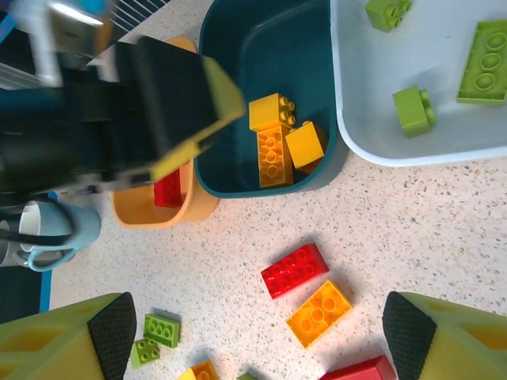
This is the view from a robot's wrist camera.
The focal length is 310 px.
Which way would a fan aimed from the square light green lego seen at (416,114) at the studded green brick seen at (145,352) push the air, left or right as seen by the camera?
Left
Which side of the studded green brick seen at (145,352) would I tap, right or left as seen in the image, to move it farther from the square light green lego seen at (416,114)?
Right
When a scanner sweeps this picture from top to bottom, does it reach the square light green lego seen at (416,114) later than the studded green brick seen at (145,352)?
No
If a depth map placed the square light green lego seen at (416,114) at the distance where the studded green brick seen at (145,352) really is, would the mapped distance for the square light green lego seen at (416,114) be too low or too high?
Too high
